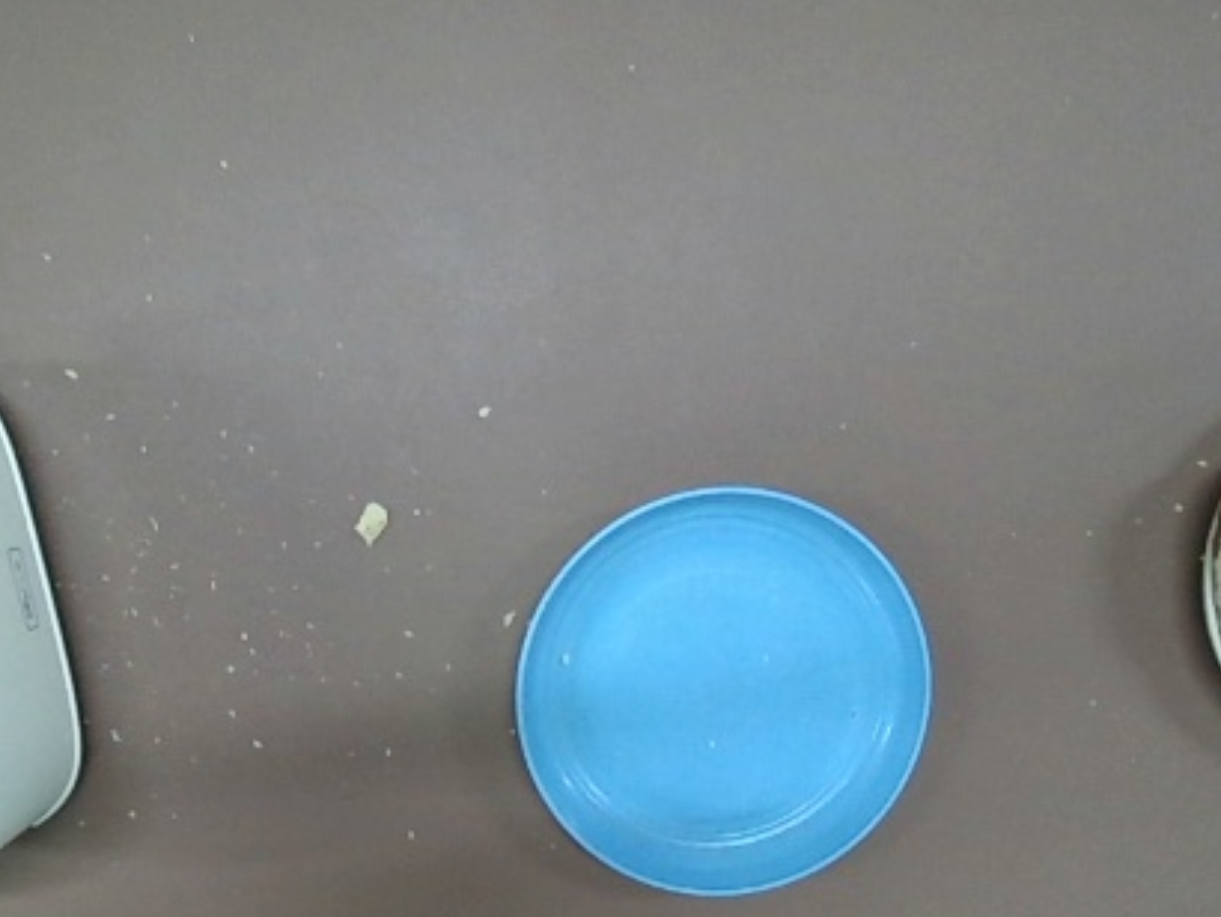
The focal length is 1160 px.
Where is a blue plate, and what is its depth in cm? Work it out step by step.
Location: (725, 686)
Opposite edges: (516, 692), (930, 692)
Size in the image = 930 - 516 = 414 px
Physical size ≈ 19.9 cm
Depth = focal length · physical size / size in the image = 1160 · 19.9 / 414 = 55.8 cm
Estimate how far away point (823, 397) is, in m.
0.553
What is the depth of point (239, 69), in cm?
52.6
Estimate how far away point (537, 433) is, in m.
0.553
